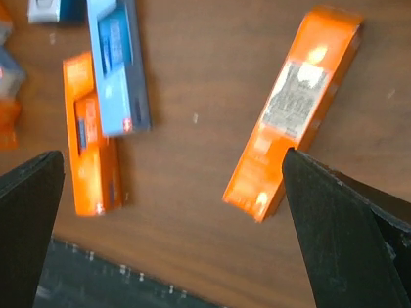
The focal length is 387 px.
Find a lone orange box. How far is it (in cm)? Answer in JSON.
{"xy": [295, 112], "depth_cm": 28.6}
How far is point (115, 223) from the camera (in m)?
0.402
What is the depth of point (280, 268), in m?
0.319
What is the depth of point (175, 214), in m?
0.369
